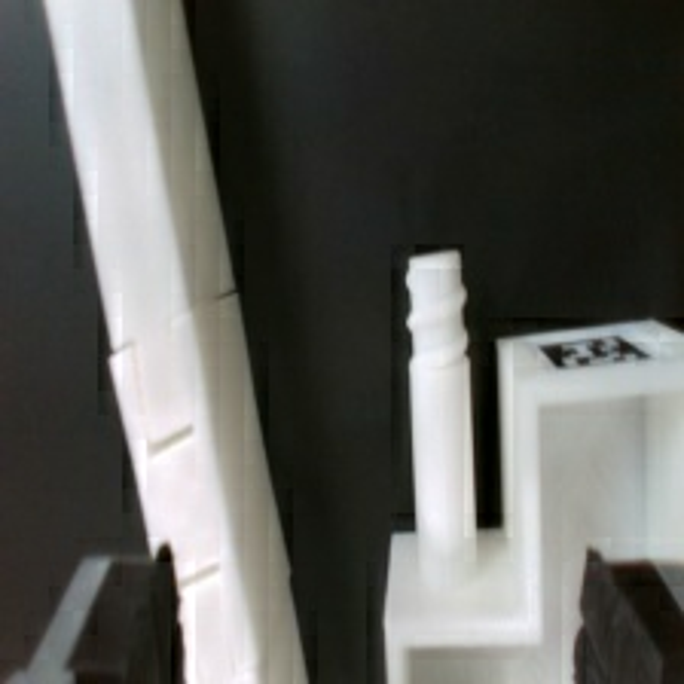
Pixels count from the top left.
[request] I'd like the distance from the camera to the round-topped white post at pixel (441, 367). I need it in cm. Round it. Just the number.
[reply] 11
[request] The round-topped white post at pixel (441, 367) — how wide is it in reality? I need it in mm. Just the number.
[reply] 13
